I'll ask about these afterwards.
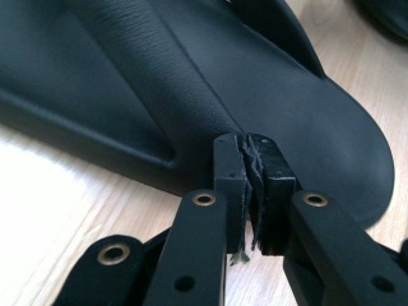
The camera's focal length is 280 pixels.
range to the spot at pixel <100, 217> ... 12.3 cm
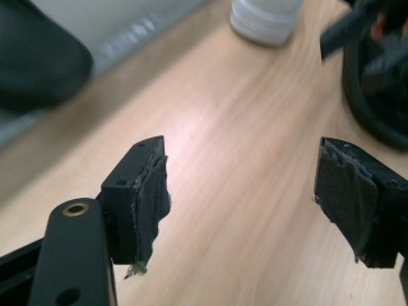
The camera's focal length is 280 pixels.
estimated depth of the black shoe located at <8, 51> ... 22.4 cm
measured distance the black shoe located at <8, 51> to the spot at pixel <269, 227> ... 25.7 cm
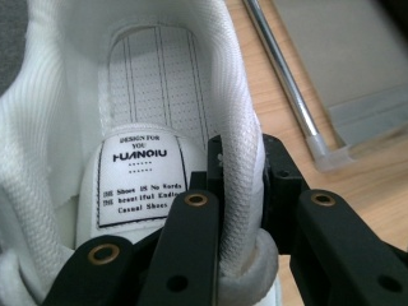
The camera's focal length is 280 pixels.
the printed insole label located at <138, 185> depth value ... 12.1 cm
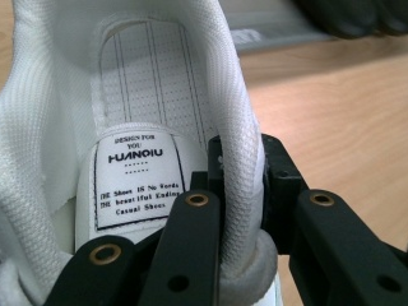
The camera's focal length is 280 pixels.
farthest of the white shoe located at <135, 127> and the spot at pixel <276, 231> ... the white shoe located at <135, 127>
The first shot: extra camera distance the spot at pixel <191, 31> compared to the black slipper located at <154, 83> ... 7.4 cm
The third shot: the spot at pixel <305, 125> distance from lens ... 20.4 cm
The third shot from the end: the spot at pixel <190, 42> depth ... 32.6 cm
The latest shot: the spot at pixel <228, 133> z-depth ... 8.5 cm
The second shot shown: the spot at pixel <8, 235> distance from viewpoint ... 19.6 cm
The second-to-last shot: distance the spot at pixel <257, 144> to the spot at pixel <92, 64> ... 12.1 cm
